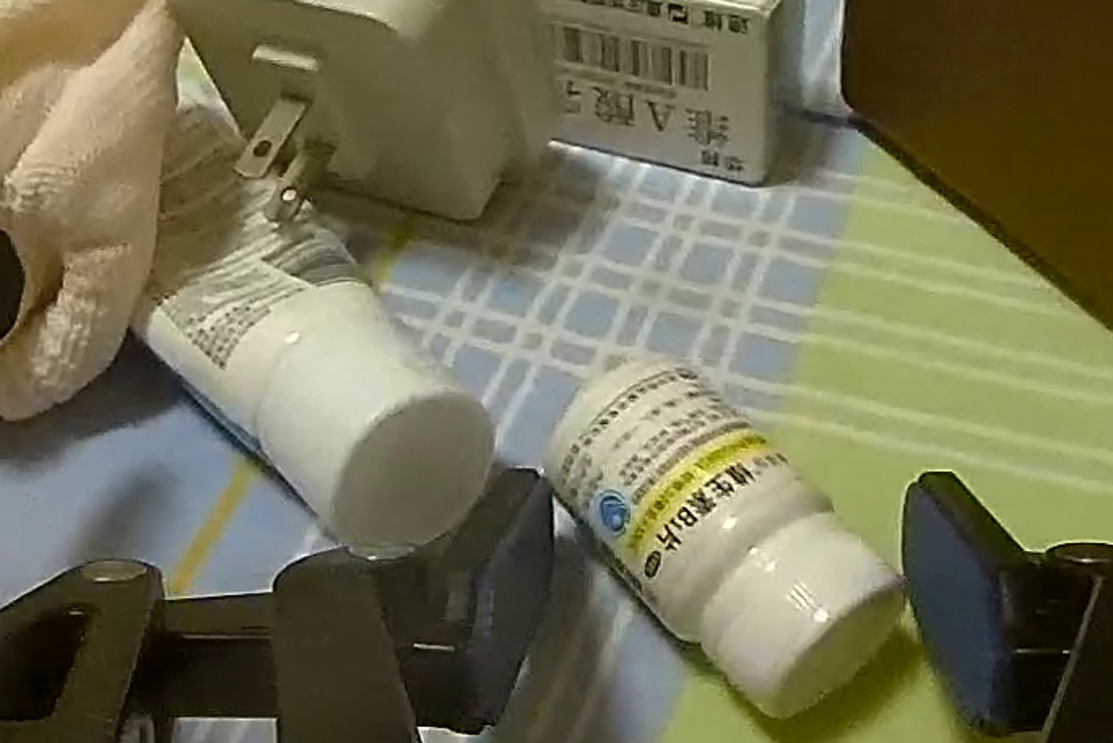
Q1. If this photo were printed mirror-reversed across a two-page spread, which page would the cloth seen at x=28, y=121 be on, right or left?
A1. right

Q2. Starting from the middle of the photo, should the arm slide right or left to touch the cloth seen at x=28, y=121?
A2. left

